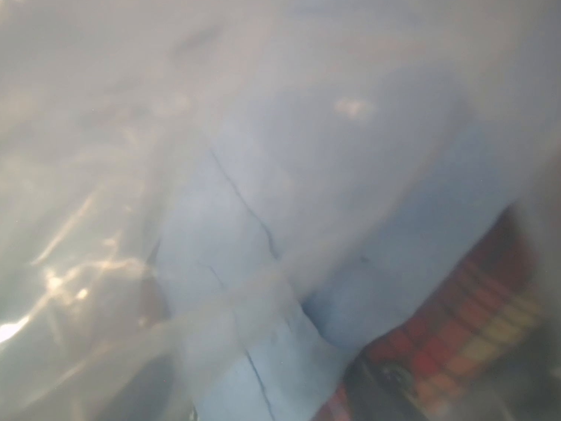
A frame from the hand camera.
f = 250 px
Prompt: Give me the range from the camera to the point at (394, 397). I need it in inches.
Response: 2.9 inches

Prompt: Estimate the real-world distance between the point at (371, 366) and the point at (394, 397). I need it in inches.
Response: 0.8 inches

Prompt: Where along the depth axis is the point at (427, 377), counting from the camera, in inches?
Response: 3.7 inches

